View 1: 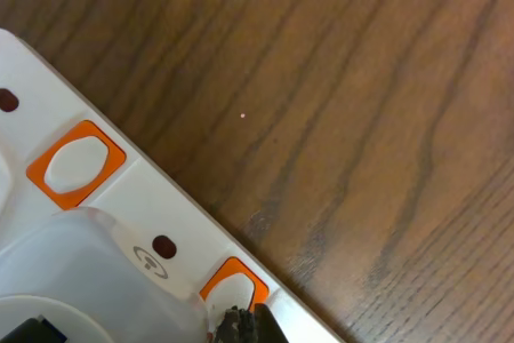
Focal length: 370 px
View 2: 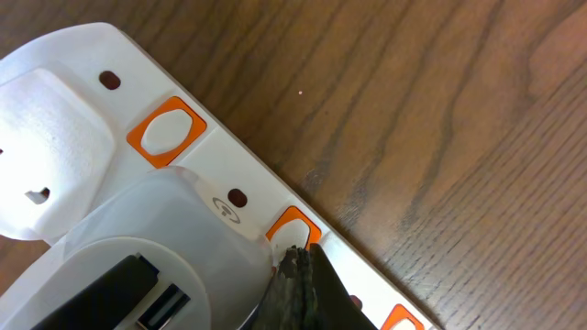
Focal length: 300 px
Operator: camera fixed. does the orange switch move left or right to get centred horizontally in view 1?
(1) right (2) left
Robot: 1
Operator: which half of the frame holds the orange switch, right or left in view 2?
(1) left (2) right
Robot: 1
